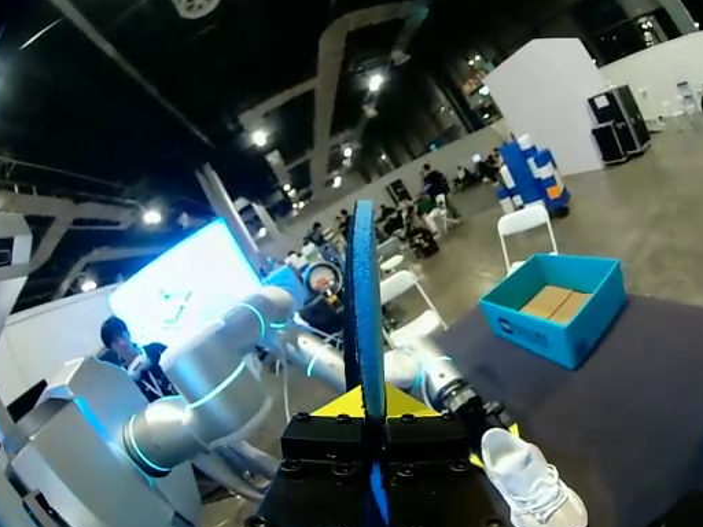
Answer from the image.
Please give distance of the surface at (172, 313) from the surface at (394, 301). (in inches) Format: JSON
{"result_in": 119.0}
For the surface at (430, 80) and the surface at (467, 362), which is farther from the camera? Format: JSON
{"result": "surface at (430, 80)"}
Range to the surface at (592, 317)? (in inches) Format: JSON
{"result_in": 20.0}
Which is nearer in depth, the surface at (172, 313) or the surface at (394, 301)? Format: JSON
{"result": "surface at (172, 313)"}
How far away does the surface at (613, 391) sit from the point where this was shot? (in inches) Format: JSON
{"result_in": 14.8}
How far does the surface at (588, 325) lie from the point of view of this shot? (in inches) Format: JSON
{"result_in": 20.0}
